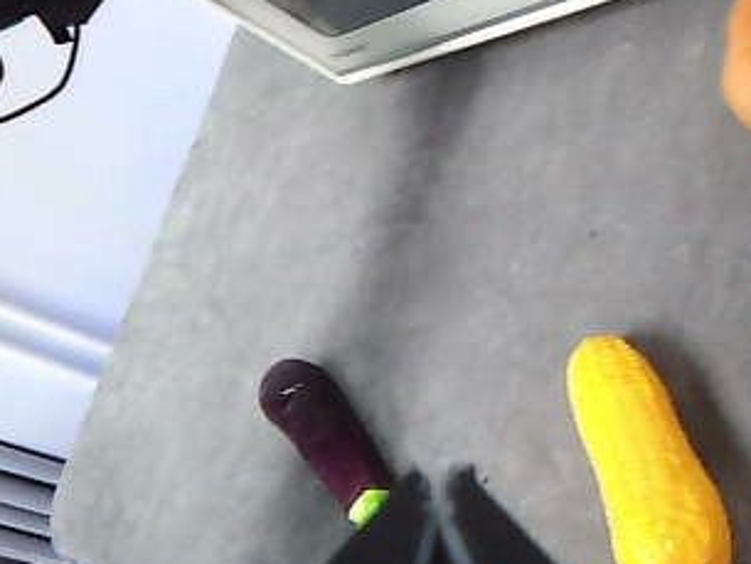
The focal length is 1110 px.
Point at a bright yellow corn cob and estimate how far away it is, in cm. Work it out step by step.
Pixel: (670, 540)
Opposite edges: (600, 481), (695, 454)
Span in pixels = sqrt((695 - 600)**2 + (481 - 454)**2) = 99 px
Real span ~ 4.0 cm
Depth = focal length * real span / span in pixels = 1110 * 4.0 / 99 = 44.8 cm
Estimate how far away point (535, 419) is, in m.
0.558
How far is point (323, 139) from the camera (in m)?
0.844
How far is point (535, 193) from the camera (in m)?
0.629
